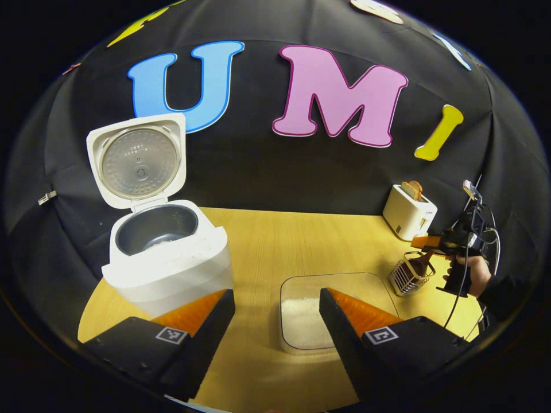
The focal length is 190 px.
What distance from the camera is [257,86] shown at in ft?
1.134

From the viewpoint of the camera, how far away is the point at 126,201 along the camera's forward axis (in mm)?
355

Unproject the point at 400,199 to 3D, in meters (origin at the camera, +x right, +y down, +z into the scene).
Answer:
(0.447, -0.031, 0.552)

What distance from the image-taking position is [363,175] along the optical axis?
1.797ft

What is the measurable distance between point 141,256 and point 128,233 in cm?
18.6

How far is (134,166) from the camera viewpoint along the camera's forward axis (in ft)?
1.079

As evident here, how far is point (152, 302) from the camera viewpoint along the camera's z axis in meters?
0.190

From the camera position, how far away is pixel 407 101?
1.110 ft

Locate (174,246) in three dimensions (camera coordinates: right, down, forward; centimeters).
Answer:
(-15.1, 6.8, 24.0)

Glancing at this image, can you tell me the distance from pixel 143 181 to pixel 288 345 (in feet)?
1.712

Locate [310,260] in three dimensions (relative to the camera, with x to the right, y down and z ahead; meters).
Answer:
(0.097, 0.167, 0.480)

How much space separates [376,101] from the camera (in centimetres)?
35.2

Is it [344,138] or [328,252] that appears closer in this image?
[344,138]

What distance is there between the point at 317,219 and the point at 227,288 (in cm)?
44.8

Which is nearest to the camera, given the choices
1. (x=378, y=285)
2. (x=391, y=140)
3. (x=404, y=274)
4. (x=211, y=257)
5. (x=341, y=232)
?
(x=211, y=257)

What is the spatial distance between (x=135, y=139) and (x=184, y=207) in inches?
9.01

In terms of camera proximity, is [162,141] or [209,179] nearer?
[162,141]

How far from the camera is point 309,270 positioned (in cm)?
44.5

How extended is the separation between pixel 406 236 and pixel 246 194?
0.595 meters

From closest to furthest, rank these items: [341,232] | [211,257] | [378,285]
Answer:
[211,257]
[378,285]
[341,232]

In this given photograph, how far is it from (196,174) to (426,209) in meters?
0.757

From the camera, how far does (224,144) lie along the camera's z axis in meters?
0.456

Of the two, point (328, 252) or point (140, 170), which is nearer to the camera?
point (140, 170)
